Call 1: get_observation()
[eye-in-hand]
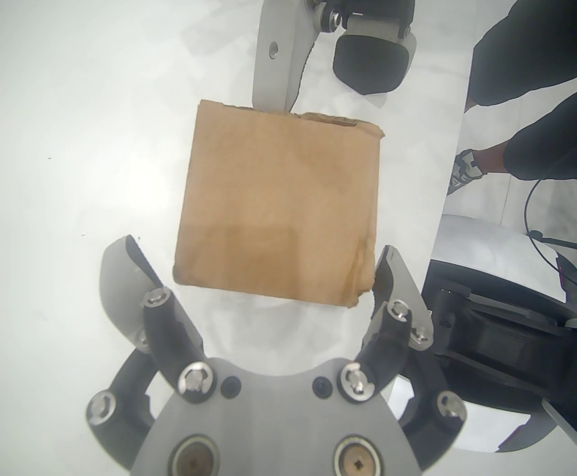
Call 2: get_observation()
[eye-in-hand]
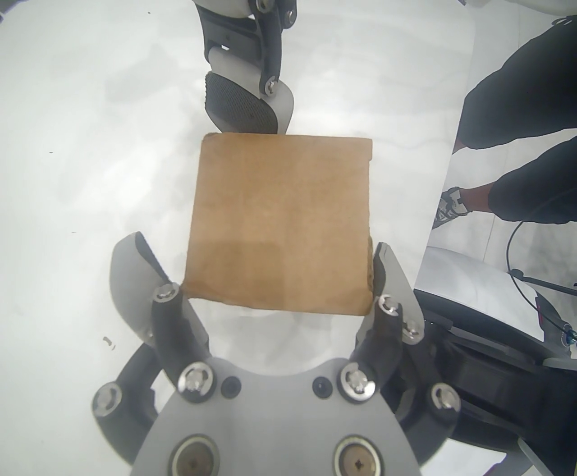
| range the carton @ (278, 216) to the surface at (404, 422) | 0.084 m |
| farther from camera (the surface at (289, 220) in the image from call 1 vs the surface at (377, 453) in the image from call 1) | the surface at (289, 220) in the image from call 1 |
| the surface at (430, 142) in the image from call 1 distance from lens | 0.183 m |
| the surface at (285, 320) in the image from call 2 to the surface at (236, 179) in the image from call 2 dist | 0.118 m |
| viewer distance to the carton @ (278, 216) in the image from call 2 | 0.099 m |
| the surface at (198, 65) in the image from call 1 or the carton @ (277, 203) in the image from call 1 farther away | the surface at (198, 65) in the image from call 1 |
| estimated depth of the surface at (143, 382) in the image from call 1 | 0.069 m |
